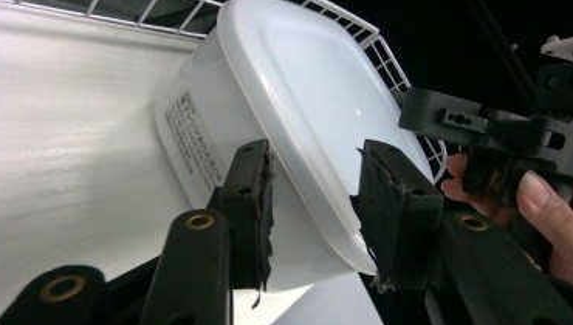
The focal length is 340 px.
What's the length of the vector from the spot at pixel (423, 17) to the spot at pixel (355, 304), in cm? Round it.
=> 90 cm
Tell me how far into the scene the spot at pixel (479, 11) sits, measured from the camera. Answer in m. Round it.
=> 0.95 m
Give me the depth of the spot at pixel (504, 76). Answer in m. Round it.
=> 0.95 m
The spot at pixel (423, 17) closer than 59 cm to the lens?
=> no
